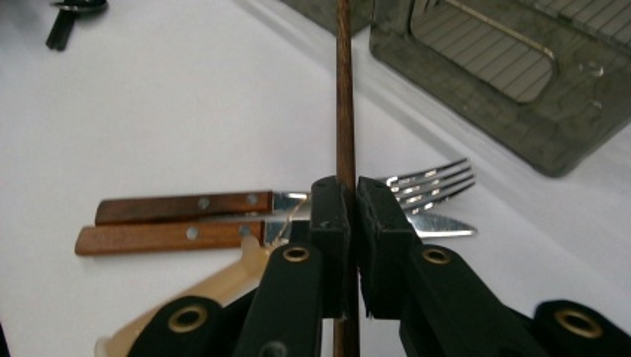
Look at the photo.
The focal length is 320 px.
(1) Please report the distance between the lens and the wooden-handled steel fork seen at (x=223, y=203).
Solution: About 174 millimetres from the camera.
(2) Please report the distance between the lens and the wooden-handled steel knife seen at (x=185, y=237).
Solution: About 164 millimetres from the camera.
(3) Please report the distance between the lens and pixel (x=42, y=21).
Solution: About 299 millimetres from the camera.
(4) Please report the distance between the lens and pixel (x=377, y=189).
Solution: About 90 millimetres from the camera.
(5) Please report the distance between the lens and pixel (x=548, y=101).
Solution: About 153 millimetres from the camera.
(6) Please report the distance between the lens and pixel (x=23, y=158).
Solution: About 213 millimetres from the camera.
